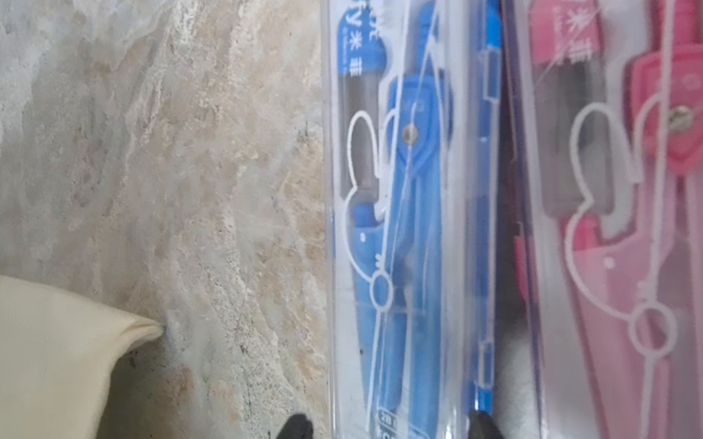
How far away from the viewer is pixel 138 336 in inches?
8.57

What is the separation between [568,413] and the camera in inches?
4.31

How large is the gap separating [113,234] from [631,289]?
247 millimetres

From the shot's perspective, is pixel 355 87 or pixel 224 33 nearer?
pixel 355 87

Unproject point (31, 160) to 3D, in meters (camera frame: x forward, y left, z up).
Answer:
(0.312, 0.213, 0.039)

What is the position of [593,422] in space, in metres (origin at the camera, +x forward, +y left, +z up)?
(0.107, -0.059, -0.045)

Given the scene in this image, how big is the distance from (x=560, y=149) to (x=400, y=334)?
2.50 inches

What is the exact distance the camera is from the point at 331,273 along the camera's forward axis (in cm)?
14.8

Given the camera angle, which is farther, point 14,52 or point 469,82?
point 14,52

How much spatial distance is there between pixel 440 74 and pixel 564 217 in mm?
46

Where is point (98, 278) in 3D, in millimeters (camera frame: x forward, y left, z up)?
(266, 142, -29)

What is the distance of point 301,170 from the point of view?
0.17m

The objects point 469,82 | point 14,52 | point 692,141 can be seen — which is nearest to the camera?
point 692,141

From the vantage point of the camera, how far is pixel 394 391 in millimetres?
130

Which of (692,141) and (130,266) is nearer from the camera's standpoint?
(692,141)

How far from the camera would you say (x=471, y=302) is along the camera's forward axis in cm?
11.7

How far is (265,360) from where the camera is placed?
0.616 feet

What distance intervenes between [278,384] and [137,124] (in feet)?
0.46

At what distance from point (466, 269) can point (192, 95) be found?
14.9cm

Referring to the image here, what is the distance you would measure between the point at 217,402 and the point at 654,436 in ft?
0.56

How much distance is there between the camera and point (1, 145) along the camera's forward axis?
1.116ft

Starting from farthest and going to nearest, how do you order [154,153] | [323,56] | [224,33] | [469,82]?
[154,153]
[224,33]
[323,56]
[469,82]

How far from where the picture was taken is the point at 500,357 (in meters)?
0.13
